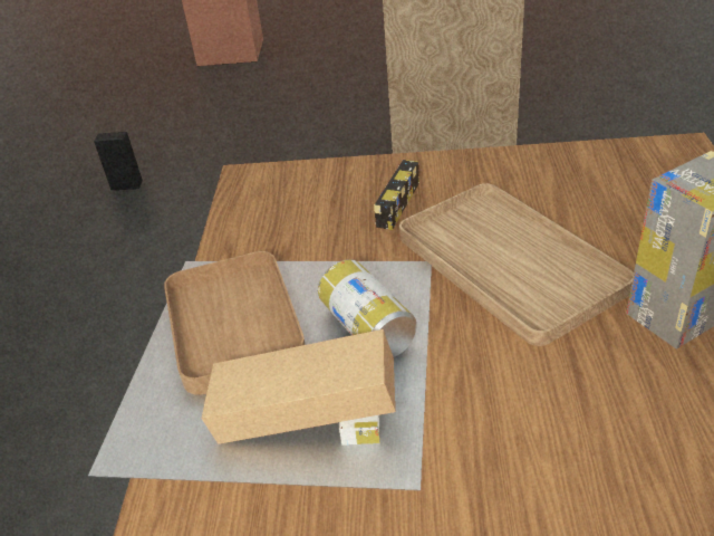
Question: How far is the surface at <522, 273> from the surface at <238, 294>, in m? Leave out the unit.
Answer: 0.364

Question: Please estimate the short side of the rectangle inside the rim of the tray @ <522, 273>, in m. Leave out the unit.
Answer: 0.160

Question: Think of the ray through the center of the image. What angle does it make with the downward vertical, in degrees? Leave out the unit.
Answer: 51

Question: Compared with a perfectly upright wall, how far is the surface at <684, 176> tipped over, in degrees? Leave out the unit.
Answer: 90

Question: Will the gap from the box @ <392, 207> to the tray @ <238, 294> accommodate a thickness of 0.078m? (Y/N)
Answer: Y.

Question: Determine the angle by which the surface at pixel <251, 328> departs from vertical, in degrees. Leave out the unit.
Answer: 90

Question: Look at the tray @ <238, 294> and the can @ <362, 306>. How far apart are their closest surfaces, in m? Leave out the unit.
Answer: 0.033

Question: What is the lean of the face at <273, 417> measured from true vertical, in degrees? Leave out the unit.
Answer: 0

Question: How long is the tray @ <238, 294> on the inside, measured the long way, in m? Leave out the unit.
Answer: 0.196

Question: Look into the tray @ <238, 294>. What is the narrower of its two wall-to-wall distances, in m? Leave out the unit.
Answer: 0.140

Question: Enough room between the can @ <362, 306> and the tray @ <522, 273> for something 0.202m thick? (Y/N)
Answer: N.

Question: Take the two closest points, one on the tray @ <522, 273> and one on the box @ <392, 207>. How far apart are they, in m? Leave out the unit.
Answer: 0.016

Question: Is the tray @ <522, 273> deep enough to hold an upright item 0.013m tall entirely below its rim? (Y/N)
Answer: Y.

